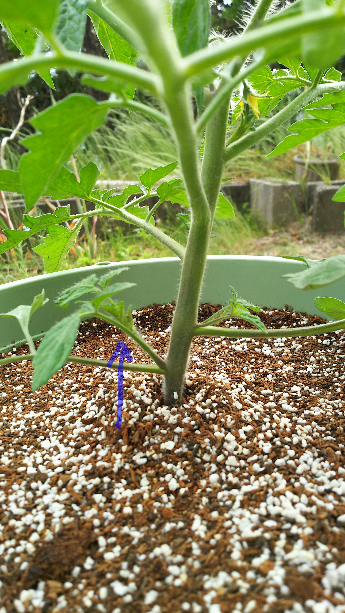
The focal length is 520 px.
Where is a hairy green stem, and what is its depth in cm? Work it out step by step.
Location: (263, 38)
Endpoints: (185, 65), (343, 11)
Apparent size = sqrt((343 - 185)^2 + (65 - 11)^2) = 167 px
Actual size ≈ 7.8 cm
Distance from the camera = focal length * actual size / apparent size = 520 * 7.8 / 167 = 24.3 cm
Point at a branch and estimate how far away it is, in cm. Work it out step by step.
Location: (224, 94)
Endpoints: (196, 130), (262, 59)
Apparent size = sqrt((262 - 196)^2 + (130 - 59)^2) = 97 px
Actual size ≈ 5.5 cm
Distance from the camera = focal length * actual size / apparent size = 520 * 5.5 / 97 = 29.5 cm
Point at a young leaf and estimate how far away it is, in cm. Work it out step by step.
Location: (56, 140)
Endpoints: (23, 191), (90, 96)
Apparent size = sqrt((90 - 23)^2 + (191 - 96)^2) = 116 px
Actual size ≈ 6.5 cm
Distance from the camera = focal length * actual size / apparent size = 520 * 6.5 / 116 = 29.1 cm
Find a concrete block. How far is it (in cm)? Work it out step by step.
Location: (276, 201)
Endpoints: (250, 191), (301, 211)
Apparent size = sqrt((301 - 250)^2 + (211 - 191)^2) = 55 px
Actual size ≈ 19.7 cm
Distance from the camera = focal length * actual size / apparent size = 520 * 19.7 / 55 = 186.3 cm
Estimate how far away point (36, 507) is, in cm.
40.4
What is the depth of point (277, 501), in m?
0.389
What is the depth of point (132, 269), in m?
0.743
